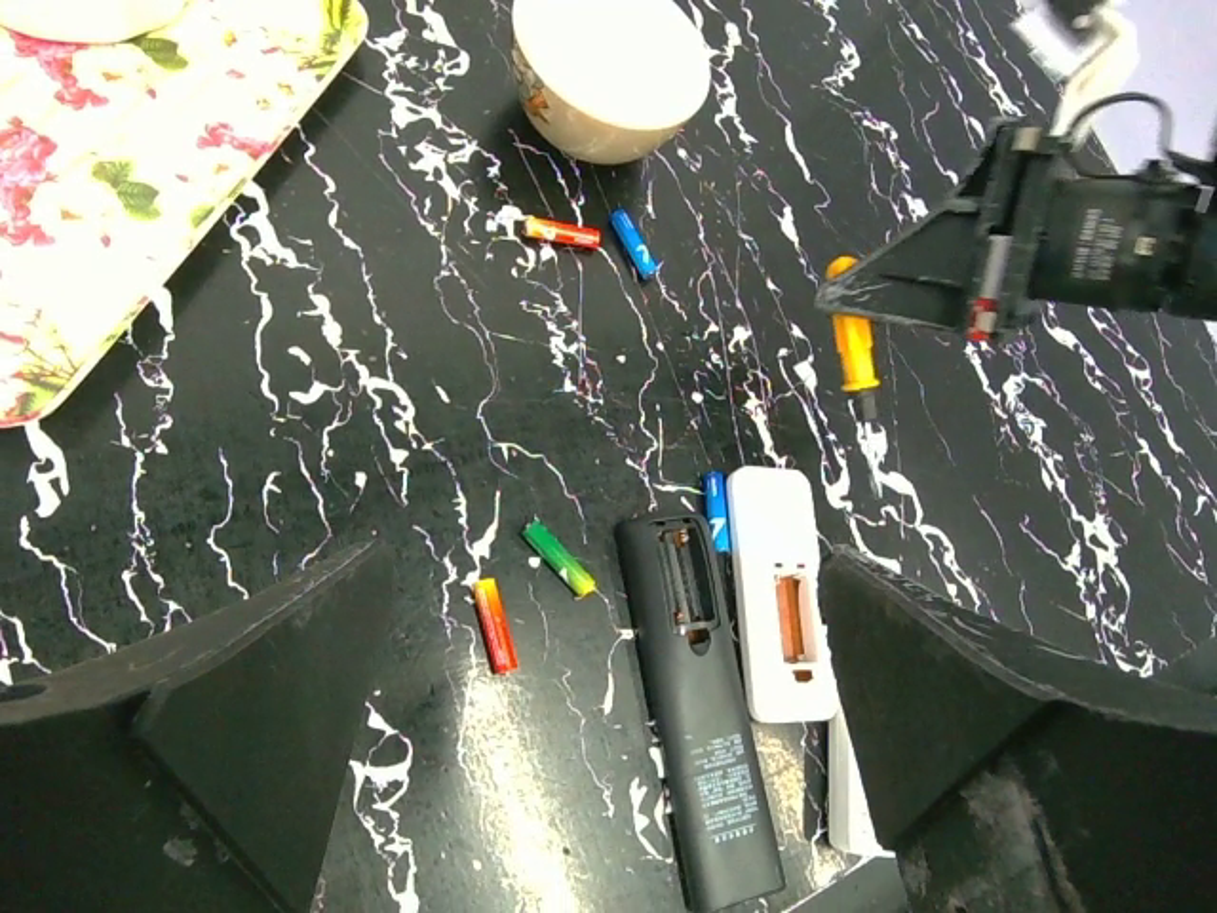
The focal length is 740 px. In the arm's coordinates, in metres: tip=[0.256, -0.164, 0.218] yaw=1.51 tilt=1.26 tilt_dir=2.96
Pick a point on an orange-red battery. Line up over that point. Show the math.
Orange-red battery: pixel (495, 624)
Spot straight below the gripper: (449, 663)
Offset right in the image ≈ 0.018 m
Offset up in the image ≈ 0.017 m
Image right, in the arm's axes = (cos(yaw), sin(yaw)) = (cos(1.51), sin(1.51)) = (0.061, 0.998)
Image up, in the arm's axes = (-sin(yaw), cos(yaw)) = (-0.998, 0.061)
Move = offset right · image right + offset up · image up = 0.018 · (0.061, 0.998) + 0.017 · (-0.998, 0.061) = (-0.016, 0.019) m
Target = tip + move = (0.256, -0.164) + (-0.016, 0.019) = (0.240, -0.145) m
Distance to move = √((-0.016)² + 0.019²) = 0.025 m
Lined up to begin with (within 0.02 m)? 0.025 ≥ 0.02, so no
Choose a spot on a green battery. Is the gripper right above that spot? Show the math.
Green battery: pixel (561, 558)
Spot straight below the gripper: (449, 663)
Offset right in the image ≈ 0.048 m
Offset up in the image ≈ 0.050 m
Image right, in the arm's axes = (cos(yaw), sin(yaw)) = (cos(1.51), sin(1.51)) = (0.061, 0.998)
Image up, in the arm's axes = (-sin(yaw), cos(yaw)) = (-0.998, 0.061)
Move = offset right · image right + offset up · image up = 0.048 · (0.061, 0.998) + 0.050 · (-0.998, 0.061) = (-0.047, 0.051) m
Target = tip + move = (0.256, -0.164) + (-0.047, 0.051) = (0.209, -0.113) m
Distance to move = √((-0.047)² + 0.051²) = 0.069 m
Lined up (within 0.02 m)? 0.069 ≥ 0.02, so no
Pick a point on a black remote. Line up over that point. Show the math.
Black remote: pixel (700, 731)
Spot straight below the gripper: (449, 663)
Offset right in the image ≈ 0.116 m
Offset up in the image ≈ -0.028 m
Image right, in the arm's axes = (cos(yaw), sin(yaw)) = (cos(1.51), sin(1.51)) = (0.061, 0.998)
Image up, in the arm's axes = (-sin(yaw), cos(yaw)) = (-0.998, 0.061)
Move = offset right · image right + offset up · image up = 0.116 · (0.061, 0.998) + (-0.028) · (-0.998, 0.061) = (0.035, 0.114) m
Target = tip + move = (0.256, -0.164) + (0.035, 0.114) = (0.291, -0.050) m
Distance to move = √(0.035² + 0.114²) = 0.119 m
Lined up to begin with (within 0.02 m)? 0.119 ≥ 0.02, so no
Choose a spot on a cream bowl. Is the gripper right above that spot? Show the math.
Cream bowl: pixel (609, 77)
Spot straight below the gripper: (449, 663)
Offset right in the image ≈ 0.053 m
Offset up in the image ≈ 0.313 m
Image right, in the arm's axes = (cos(yaw), sin(yaw)) = (cos(1.51), sin(1.51)) = (0.061, 0.998)
Image up, in the arm's axes = (-sin(yaw), cos(yaw)) = (-0.998, 0.061)
Move = offset right · image right + offset up · image up = 0.053 · (0.061, 0.998) + 0.313 · (-0.998, 0.061) = (-0.309, 0.072) m
Target = tip + move = (0.256, -0.164) + (-0.309, 0.072) = (-0.053, -0.092) m
Distance to move = √((-0.309)² + 0.072²) = 0.317 m
Lined up (within 0.02 m)? 0.317 ≥ 0.02, so no
